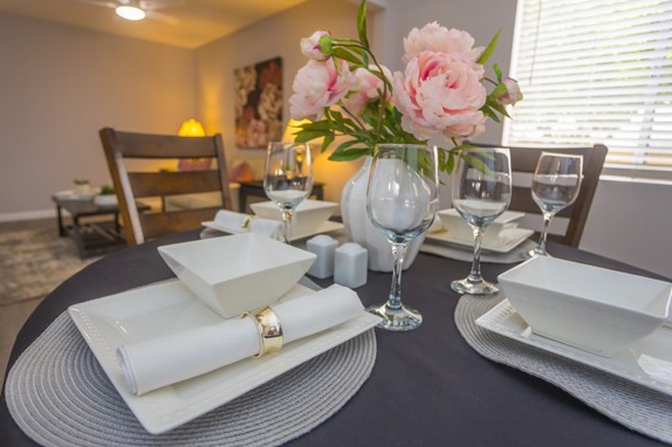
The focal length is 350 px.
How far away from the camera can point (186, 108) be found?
5476mm

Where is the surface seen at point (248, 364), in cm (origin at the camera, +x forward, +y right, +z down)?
(36, -9, 15)

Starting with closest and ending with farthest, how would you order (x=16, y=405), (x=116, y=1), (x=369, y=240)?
(x=16, y=405) → (x=369, y=240) → (x=116, y=1)

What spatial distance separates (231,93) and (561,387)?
513 centimetres

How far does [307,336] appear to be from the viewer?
1.35ft

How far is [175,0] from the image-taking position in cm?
292

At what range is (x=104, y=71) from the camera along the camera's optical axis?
4661mm

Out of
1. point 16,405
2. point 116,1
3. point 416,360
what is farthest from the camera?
point 116,1

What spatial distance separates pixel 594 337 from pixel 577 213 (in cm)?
92

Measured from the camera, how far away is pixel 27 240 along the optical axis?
3.28m

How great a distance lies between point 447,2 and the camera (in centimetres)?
247

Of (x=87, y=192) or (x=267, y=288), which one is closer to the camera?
(x=267, y=288)

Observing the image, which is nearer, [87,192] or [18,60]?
[87,192]

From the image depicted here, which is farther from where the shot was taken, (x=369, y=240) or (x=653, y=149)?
(x=653, y=149)

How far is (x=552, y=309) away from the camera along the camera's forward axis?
42 centimetres

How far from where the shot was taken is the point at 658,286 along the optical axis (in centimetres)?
48

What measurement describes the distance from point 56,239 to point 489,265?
4.01 meters

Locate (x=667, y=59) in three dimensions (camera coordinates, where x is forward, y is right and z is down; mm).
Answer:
(1779, 1602, -795)

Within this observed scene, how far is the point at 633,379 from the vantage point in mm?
370

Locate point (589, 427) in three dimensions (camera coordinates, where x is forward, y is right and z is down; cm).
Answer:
(34, 24, 19)

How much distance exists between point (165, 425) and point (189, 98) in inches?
238

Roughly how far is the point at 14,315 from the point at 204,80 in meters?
4.34

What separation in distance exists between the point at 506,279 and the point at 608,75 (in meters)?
2.14
